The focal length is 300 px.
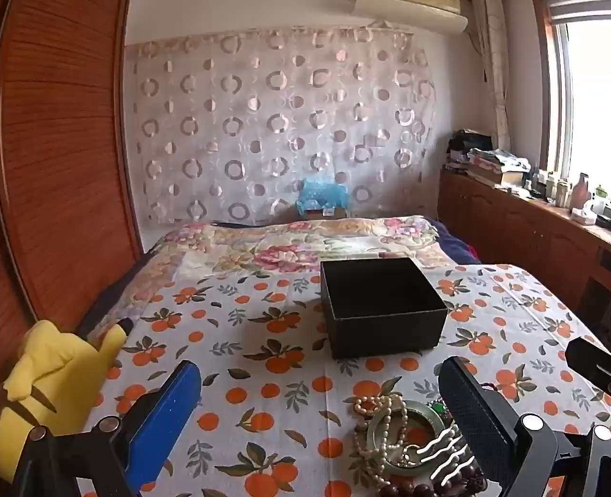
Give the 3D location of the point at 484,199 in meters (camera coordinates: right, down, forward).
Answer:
(1.169, -0.352, 1.668)

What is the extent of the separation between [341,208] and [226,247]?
992 mm

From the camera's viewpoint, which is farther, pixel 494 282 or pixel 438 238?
pixel 438 238

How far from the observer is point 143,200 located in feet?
6.694

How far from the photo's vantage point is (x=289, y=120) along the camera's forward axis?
197.3cm

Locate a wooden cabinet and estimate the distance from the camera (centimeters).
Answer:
(559, 231), 104.8 centimeters

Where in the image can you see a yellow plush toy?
[40,383]

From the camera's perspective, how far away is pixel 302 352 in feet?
1.034

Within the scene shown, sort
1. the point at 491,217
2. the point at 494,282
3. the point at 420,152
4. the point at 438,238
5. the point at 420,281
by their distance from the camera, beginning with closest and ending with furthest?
the point at 420,281 < the point at 494,282 < the point at 438,238 < the point at 491,217 < the point at 420,152

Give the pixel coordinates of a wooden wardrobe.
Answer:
[33, 144]

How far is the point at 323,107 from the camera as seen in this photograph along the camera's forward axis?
77.14 inches

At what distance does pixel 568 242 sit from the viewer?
0.988m

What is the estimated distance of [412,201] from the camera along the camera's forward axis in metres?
2.229

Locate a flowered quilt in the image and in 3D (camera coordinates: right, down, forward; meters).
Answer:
[301, 240], at (-0.020, -0.037, 1.384)

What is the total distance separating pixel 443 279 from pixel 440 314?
0.607ft

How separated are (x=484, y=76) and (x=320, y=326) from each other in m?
2.613

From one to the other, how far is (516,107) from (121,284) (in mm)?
2597

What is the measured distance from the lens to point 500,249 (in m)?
1.532

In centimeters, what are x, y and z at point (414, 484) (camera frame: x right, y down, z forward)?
(8.4, 18.1, 16.2)

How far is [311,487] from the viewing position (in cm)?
17.0
